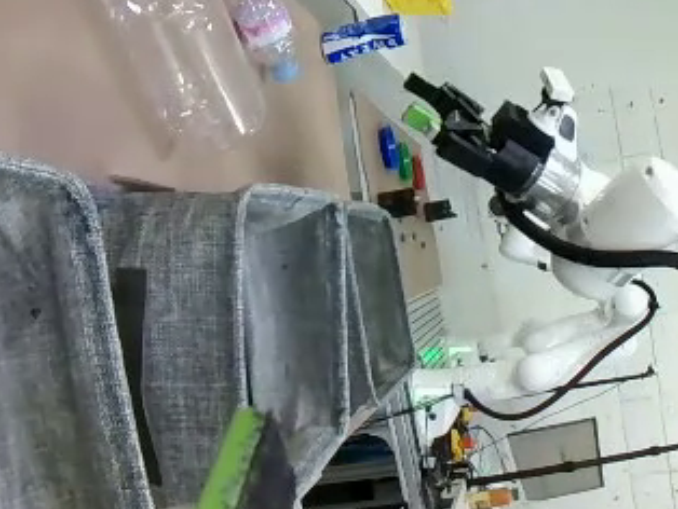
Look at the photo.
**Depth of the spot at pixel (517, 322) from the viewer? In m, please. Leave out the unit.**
3.53

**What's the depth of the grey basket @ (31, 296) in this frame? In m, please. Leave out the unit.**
0.39

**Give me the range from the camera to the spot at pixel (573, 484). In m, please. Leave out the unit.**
2.81

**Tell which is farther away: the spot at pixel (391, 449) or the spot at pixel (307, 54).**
spot at pixel (391, 449)

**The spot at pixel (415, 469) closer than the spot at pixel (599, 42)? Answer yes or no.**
yes

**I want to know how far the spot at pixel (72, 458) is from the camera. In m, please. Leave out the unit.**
0.39

